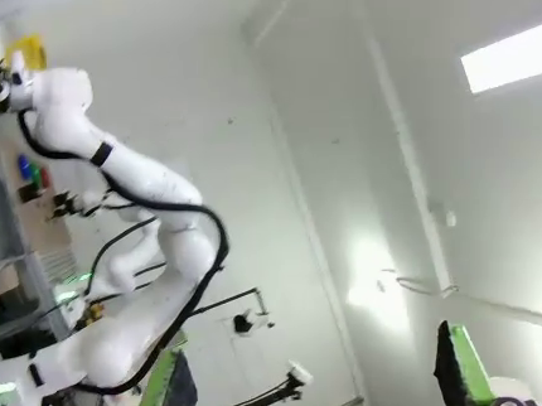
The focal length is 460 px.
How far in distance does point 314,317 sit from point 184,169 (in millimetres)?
1863

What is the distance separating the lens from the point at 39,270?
206.4cm

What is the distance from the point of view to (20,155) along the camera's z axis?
2.29 metres

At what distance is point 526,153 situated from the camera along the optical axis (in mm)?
1659

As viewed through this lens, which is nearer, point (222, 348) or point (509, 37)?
point (509, 37)

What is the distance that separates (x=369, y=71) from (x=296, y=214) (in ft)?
6.52

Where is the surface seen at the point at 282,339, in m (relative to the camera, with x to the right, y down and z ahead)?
(0.111, 1.311, 4.249)

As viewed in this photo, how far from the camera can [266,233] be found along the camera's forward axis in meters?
4.22

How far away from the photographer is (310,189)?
4.01m

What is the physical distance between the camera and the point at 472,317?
7.629 feet

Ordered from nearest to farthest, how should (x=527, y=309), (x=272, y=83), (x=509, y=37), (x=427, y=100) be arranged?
(x=509, y=37)
(x=527, y=309)
(x=427, y=100)
(x=272, y=83)

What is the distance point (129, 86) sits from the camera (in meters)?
3.95

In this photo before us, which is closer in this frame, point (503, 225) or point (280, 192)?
point (503, 225)

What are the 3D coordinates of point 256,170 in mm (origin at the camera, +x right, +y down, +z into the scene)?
(-134, -298, 4207)

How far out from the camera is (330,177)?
138.09 inches

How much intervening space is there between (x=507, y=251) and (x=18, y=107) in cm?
200.9

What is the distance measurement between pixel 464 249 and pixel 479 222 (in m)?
0.22

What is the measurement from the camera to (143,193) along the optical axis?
916 millimetres

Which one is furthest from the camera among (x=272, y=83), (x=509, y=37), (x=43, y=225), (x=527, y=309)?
(x=272, y=83)

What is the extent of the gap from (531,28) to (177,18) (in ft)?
9.47

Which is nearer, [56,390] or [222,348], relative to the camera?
[56,390]

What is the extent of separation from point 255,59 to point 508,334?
3246mm

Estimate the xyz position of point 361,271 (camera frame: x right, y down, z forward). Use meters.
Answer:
(0.713, 0.542, 3.538)
